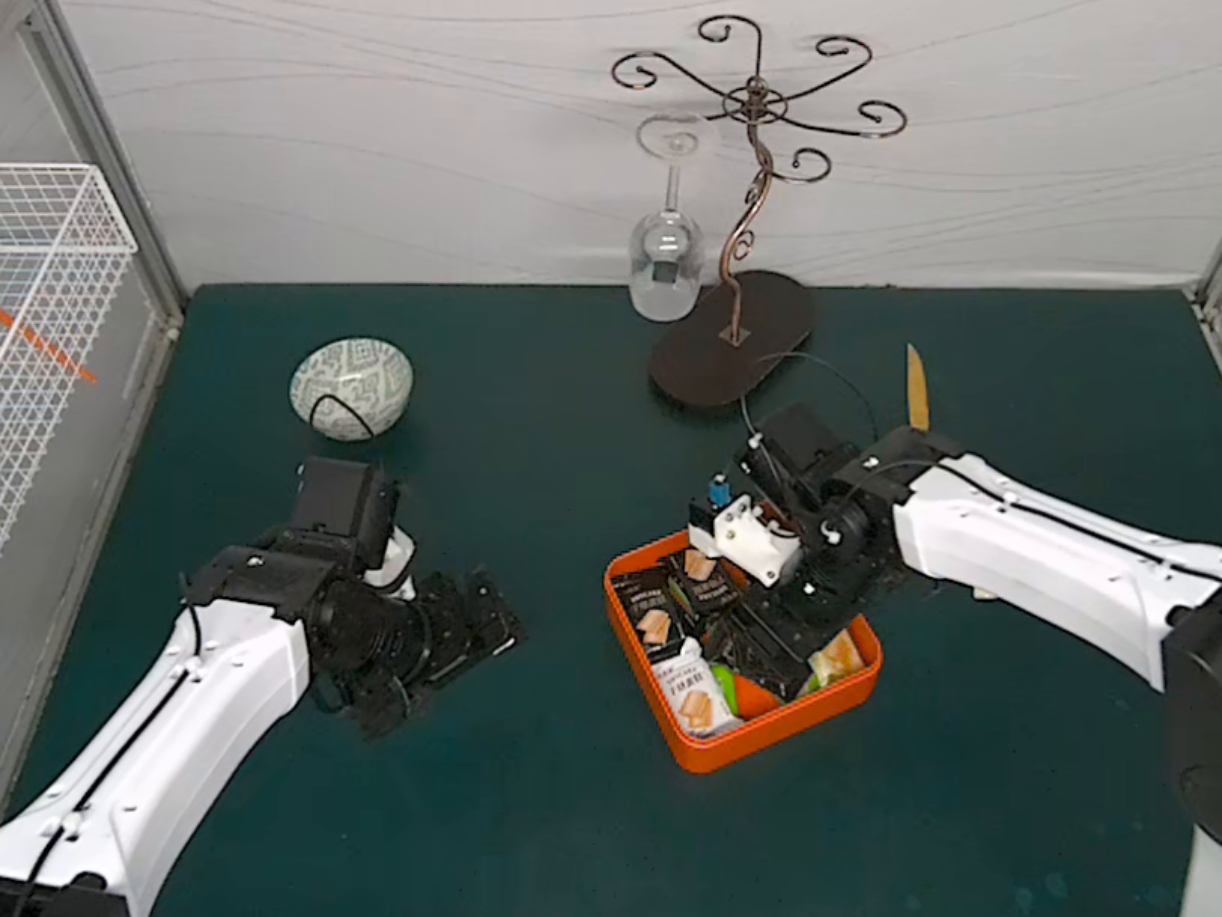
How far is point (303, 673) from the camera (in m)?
0.587
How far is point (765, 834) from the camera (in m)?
0.870
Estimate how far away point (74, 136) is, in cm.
106.7
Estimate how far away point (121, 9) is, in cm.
99.1
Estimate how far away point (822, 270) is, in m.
1.248
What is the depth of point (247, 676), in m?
0.544
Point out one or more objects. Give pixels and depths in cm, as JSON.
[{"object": "clear wine glass", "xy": [664, 259], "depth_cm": 97.3}, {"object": "dark metal cup stand", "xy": [744, 324], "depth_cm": 116.6}]
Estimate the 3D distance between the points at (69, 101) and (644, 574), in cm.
69.6
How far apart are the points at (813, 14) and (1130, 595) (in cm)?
66.6
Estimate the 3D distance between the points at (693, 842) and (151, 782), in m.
0.502
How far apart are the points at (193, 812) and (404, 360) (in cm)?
65.2
